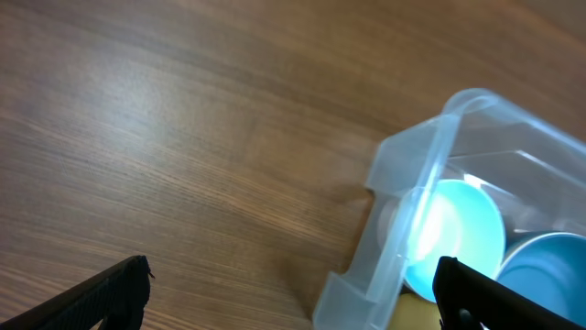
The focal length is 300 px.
[INFO] the point at 515,285 ↔ the point at 139,78 distance (centimeters): 48.1
[INFO] the point at 537,145 ↔ the point at 81,190 distance (centimeters): 41.8
[INFO] the point at 266,303 ↔ the point at 231,209 distance (centimeters): 10.9
